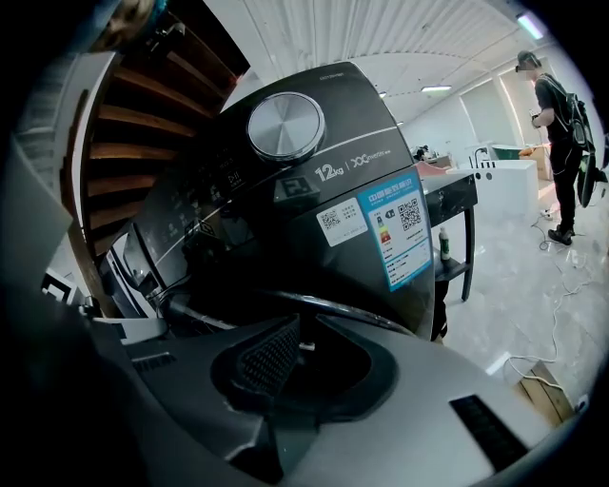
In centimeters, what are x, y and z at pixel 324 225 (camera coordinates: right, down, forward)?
(1.6, -1.7, 12.7)

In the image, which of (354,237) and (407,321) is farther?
(407,321)

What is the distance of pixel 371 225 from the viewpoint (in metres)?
0.12

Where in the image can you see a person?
[560, 143]

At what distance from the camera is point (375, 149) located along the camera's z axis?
0.11 meters

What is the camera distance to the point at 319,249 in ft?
0.44

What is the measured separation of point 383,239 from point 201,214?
0.19m

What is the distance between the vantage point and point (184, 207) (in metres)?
0.13

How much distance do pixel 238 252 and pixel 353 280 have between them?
122 millimetres

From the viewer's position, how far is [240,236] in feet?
0.46

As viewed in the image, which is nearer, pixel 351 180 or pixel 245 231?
pixel 351 180

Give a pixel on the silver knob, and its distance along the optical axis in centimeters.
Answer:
[284,125], 9.2 centimeters

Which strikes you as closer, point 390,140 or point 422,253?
point 390,140

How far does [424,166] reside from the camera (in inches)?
88.33

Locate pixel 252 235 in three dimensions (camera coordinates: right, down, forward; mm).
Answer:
(-55, -10, 140)

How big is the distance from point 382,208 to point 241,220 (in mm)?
133

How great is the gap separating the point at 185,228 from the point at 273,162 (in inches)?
5.07

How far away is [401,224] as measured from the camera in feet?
0.41

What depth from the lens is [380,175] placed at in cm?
11.3

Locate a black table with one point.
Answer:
(451,205)
